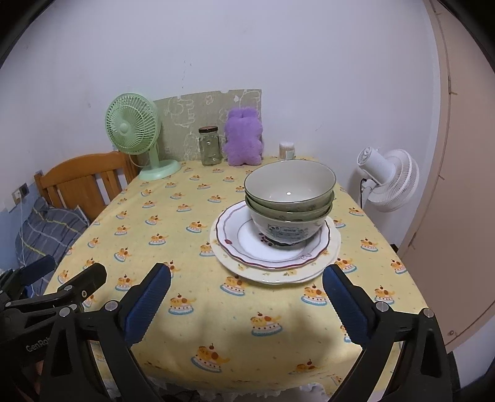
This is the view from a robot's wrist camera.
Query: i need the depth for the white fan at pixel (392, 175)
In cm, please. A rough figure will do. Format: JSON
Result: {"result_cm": 58}
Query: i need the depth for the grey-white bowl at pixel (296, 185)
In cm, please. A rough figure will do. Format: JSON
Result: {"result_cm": 29}
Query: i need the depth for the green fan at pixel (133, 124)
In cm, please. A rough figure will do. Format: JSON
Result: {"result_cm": 46}
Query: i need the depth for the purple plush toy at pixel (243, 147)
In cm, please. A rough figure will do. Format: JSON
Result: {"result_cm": 63}
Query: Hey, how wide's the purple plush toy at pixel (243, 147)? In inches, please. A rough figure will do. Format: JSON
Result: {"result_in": 5}
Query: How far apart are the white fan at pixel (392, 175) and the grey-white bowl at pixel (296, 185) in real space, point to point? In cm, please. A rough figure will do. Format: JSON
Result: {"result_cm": 59}
